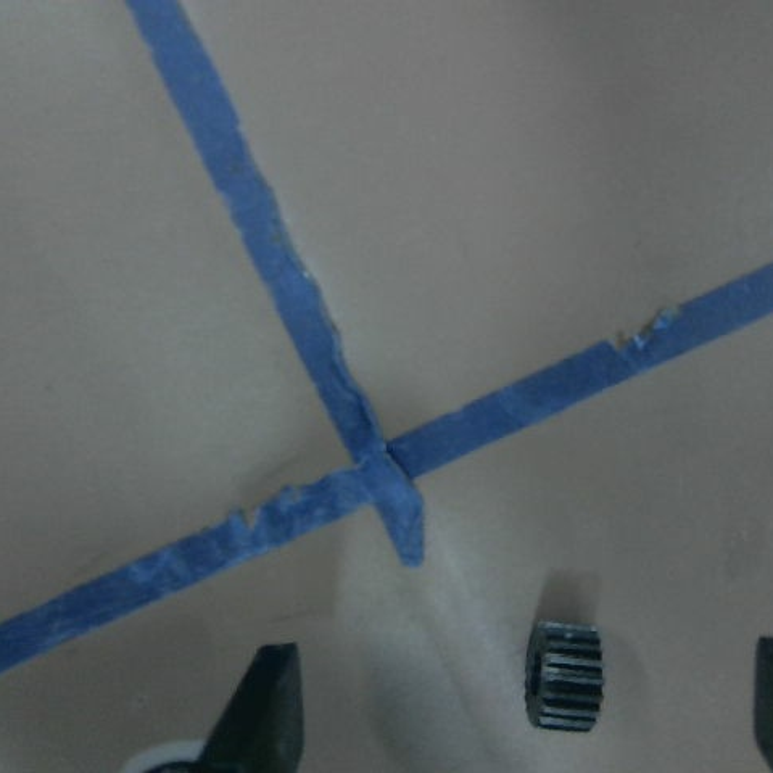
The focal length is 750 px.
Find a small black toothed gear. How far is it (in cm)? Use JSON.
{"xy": [566, 659], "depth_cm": 15.8}
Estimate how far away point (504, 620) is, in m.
0.168
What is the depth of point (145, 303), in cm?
15.0
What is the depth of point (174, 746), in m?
0.168
